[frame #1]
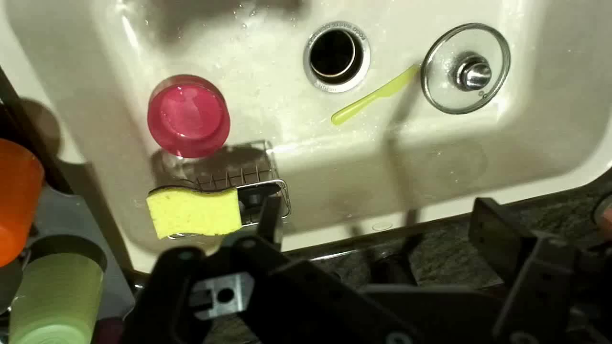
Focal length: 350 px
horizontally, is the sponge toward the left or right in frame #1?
Left

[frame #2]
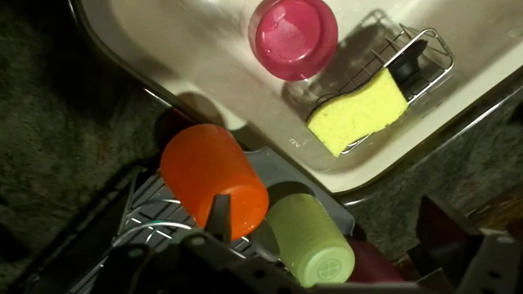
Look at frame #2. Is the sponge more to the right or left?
Right

